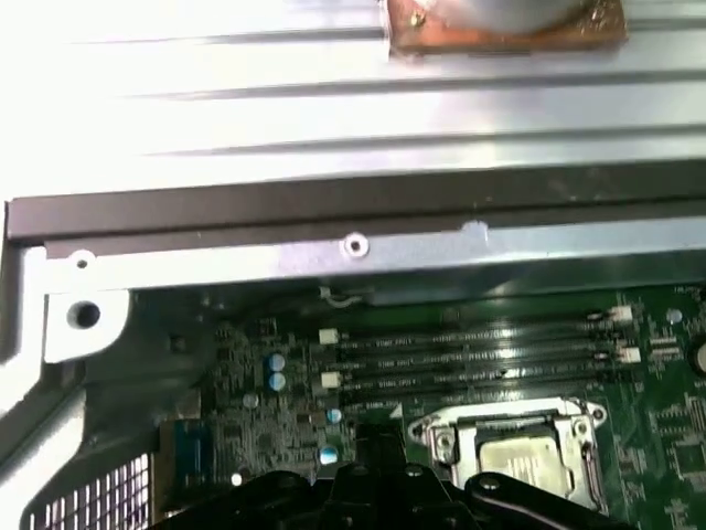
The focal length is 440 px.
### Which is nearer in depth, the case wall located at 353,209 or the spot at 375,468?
case wall located at 353,209

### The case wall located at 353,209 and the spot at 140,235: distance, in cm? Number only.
4.0

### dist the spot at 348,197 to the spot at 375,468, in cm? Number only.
6.9

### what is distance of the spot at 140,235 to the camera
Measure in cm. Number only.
8.1

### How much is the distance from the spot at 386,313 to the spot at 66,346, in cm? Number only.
16.6

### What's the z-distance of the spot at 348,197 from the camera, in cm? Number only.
8.2

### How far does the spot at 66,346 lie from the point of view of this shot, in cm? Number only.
7.8

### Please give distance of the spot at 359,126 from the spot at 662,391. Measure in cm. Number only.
22.4

